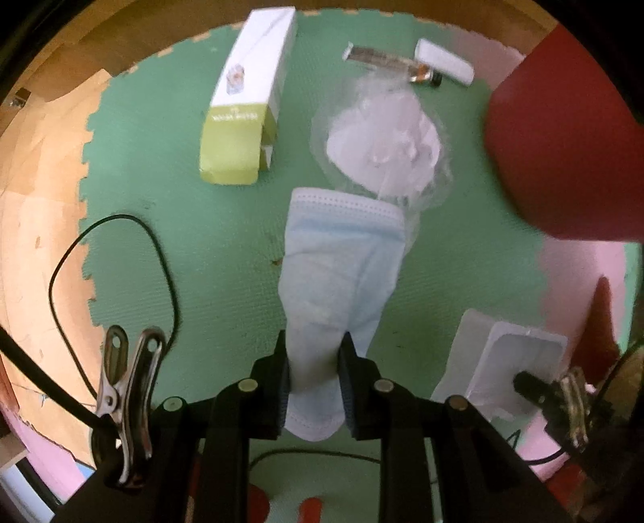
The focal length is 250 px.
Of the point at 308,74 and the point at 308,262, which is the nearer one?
the point at 308,262

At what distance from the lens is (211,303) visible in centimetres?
20.4

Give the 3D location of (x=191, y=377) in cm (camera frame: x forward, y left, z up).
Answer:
(20.8, 11.8, -10.2)

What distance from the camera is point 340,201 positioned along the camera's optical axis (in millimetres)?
117

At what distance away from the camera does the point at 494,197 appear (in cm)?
19.4

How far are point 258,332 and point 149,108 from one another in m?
0.286

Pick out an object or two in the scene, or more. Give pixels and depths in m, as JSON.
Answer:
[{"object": "pale-blue face mask", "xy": [338, 278], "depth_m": 0.117}]

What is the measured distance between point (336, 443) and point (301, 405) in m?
0.139

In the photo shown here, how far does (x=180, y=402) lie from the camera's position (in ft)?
0.219

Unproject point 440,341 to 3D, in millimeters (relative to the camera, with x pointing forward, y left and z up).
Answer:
(202, -121, -63)

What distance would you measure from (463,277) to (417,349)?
0.079 m

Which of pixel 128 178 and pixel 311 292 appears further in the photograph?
pixel 128 178

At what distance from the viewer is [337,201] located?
117mm

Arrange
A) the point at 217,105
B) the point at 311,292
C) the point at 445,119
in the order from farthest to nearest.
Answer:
1. the point at 445,119
2. the point at 217,105
3. the point at 311,292

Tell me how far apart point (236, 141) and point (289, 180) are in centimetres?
5.7

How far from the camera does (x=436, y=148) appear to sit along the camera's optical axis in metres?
0.190

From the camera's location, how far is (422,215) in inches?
7.76

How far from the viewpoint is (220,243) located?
20.1 centimetres
